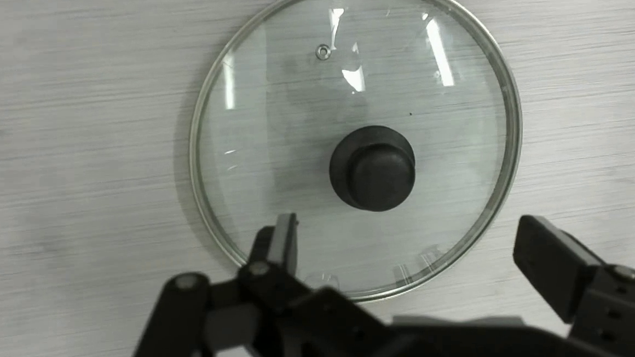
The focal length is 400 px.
The 3D distance between the black knob at [380, 173] and the point at [444, 326] comes to 16cm.
The 3D distance between the point at [620, 122] and the point at [218, 256] comes to 35cm.
The 3D distance between the point at [176, 154] and the point at [50, 66] comes to 10cm.
The 3D distance between the point at [624, 308] and the point at [217, 265] comes to 29cm.
The point at [218, 256] appears at a camera distance of 33cm.
